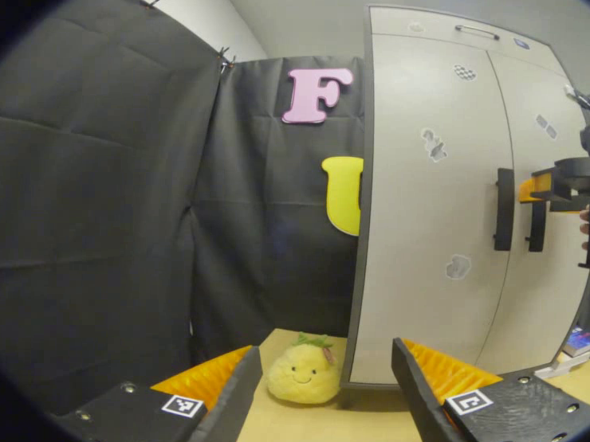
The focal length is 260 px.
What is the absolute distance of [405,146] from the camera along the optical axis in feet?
1.195

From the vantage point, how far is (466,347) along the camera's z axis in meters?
0.336

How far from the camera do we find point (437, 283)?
0.356m

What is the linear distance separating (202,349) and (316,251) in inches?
29.10

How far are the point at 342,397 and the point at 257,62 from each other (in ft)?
4.757

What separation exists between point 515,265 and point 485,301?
0.088 meters

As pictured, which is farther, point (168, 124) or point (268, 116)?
point (268, 116)

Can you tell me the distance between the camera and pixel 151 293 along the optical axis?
720mm

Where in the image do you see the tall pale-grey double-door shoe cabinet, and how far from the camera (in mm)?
[444, 201], 349 mm

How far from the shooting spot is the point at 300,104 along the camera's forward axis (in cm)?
91.4

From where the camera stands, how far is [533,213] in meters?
0.270

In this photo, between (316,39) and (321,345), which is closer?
(321,345)

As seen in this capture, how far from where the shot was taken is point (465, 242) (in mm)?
340

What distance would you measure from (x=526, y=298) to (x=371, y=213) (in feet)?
1.154

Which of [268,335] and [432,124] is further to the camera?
[268,335]

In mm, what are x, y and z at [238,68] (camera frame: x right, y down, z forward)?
(-279, -785, 955)

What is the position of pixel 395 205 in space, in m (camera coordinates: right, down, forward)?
(0.156, -0.029, 0.374)

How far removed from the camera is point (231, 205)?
36.40 inches
